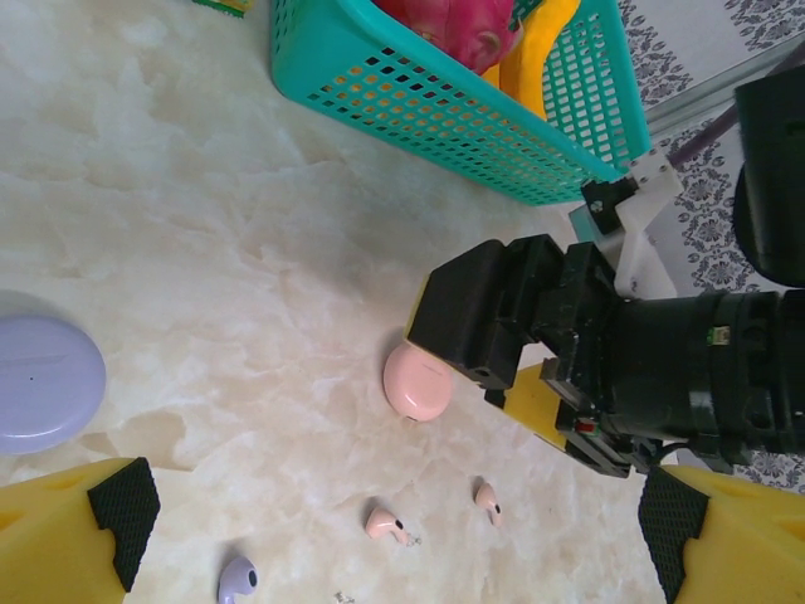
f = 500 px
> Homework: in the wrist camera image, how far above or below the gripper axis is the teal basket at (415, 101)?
2.1 inches up
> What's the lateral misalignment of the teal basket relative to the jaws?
0.4 inches right
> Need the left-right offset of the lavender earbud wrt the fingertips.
2.7 inches left
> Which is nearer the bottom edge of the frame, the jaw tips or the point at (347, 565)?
the point at (347, 565)
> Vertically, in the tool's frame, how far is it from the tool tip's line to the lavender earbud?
4.8 inches down
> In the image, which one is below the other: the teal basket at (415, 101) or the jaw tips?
the jaw tips
